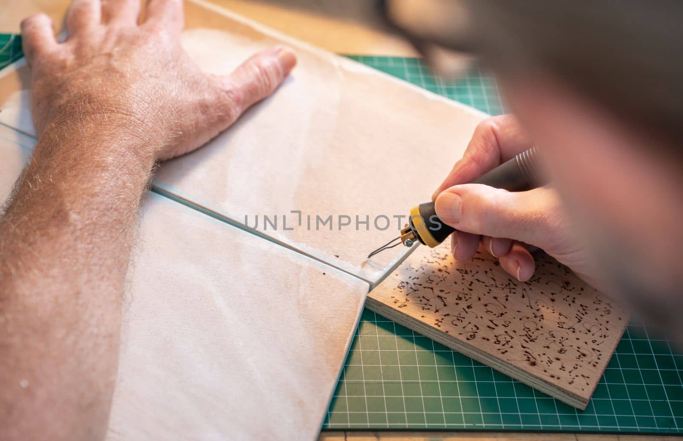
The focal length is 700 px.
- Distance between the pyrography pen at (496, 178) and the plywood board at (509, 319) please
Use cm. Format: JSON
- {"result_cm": 7.3}
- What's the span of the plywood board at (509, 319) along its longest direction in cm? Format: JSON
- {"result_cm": 12.3}
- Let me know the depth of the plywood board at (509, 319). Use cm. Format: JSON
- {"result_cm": 35.9}
